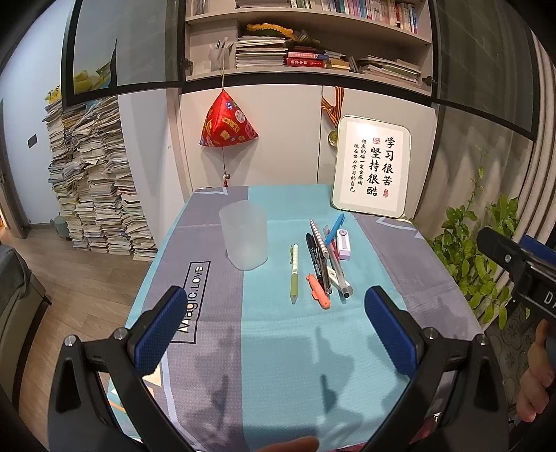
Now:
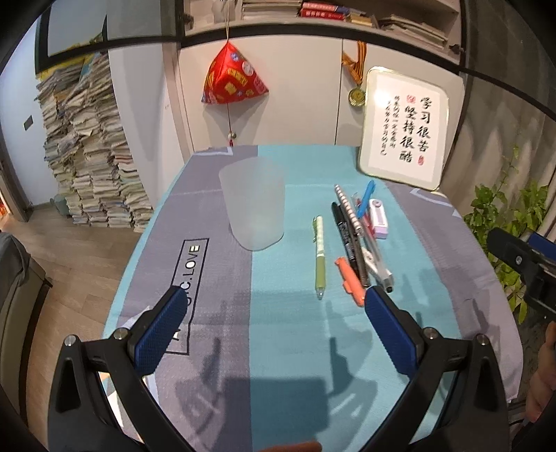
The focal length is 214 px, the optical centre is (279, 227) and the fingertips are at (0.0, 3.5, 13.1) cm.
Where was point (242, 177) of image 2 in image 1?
[236, 214]
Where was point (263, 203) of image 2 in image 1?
[250, 235]
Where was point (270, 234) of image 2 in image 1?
[258, 258]
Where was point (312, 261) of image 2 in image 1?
[288, 277]
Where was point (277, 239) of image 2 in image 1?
[263, 262]
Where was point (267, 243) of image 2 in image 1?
[255, 265]
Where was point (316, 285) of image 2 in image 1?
[291, 294]
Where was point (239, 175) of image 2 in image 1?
[233, 213]
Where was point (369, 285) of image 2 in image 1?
[330, 293]
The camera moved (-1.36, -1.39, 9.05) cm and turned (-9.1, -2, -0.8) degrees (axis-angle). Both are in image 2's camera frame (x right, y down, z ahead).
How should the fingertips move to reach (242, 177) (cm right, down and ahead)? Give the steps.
Match in image 1: (236, 214)
Lens distortion: small
Without the rotation = (236, 214) rotated by (9.1, 2, 0.8) degrees = (243, 179)
Parallax in y = 179 - 177 = 2 px, too small to triangulate
Depth ≈ 24.9 cm
Right of the camera = (x - centre x) · depth / focal length = (242 - 279) · 24.9 / 214 = -4.3 cm
Down from the camera = (y - centre y) · depth / focal length = (177 - 227) · 24.9 / 214 = -5.8 cm
From the fingertips = (right, down, depth) - fingertips = (-4.3, -5.8, 24.9) - (0.0, 3.5, 13.1) = (-4.3, -9.3, 11.8) cm
If I closed now, would that point be between the fingertips? no
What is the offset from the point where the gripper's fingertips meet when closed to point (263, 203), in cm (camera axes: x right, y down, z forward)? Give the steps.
Match in image 1: (250, 235)
Lens distortion: small
Without the rotation = (250, 235) rotated by (9.1, 2, 0.8) degrees = (258, 201)
Parallax in x = 258 - 263 = -5 px, too small to triangulate
Depth ≈ 22.5 cm
Right of the camera = (x - centre x) · depth / focal length = (263 - 279) · 22.5 / 214 = -1.7 cm
Down from the camera = (y - centre y) · depth / focal length = (203 - 227) · 22.5 / 214 = -2.5 cm
From the fingertips = (right, down, depth) - fingertips = (-1.7, -2.5, 22.5) - (0.0, 3.5, 13.1) = (-1.7, -6.0, 9.4) cm
If I closed now, would that point be between the fingertips? no
